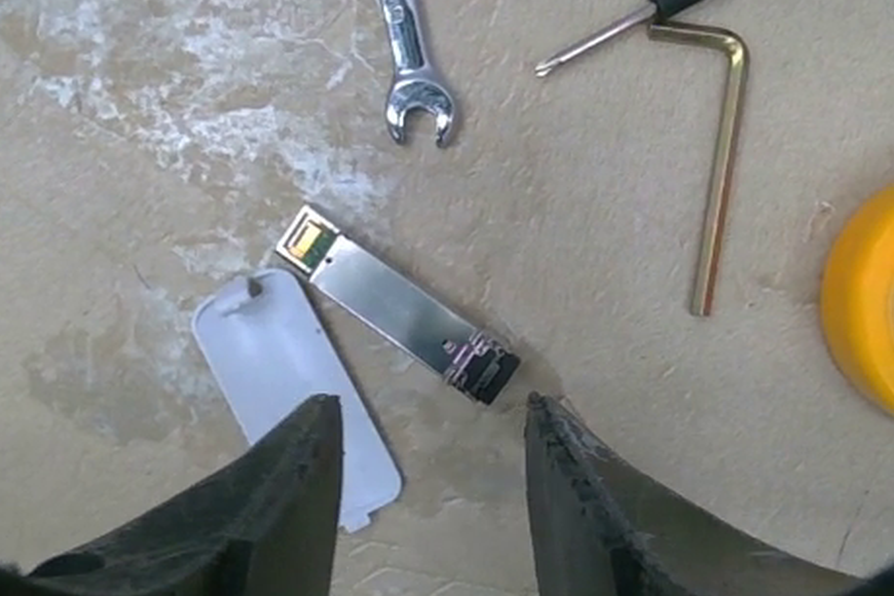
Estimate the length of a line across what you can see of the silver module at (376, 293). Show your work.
Physical span ≈ 5.9 cm
Endpoints: (287, 228), (503, 385)
Apparent span = sqrt((503 - 287)^2 + (385 - 228)^2) = 267 px
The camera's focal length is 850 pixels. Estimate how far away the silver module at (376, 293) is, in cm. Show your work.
Distance = focal length * physical span / apparent span = 850 * 5.9 / 267 = 18.8 cm
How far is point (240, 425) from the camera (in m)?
0.198
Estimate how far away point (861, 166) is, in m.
0.179
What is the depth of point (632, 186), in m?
0.185
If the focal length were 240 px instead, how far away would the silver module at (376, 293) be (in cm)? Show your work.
Distance = focal length * physical span / apparent span = 240 * 5.9 / 267 = 5.3 cm
